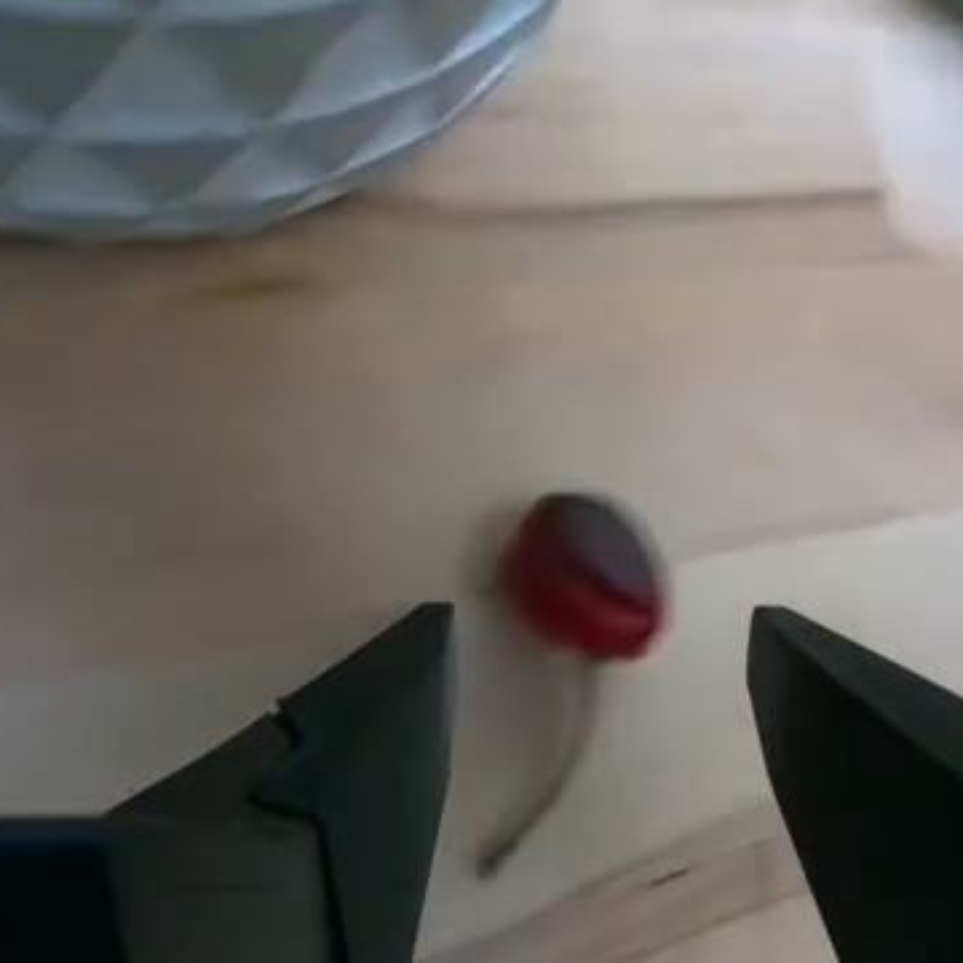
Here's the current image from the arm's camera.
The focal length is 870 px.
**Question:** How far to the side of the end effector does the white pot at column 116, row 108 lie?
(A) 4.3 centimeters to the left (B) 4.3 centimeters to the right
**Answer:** A

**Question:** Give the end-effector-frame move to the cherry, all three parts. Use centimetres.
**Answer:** 0.2 centimeters to the left; 0.7 centimeters up; 0.4 centimeters forward

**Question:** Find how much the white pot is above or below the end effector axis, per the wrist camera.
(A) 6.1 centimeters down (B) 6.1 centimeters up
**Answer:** B

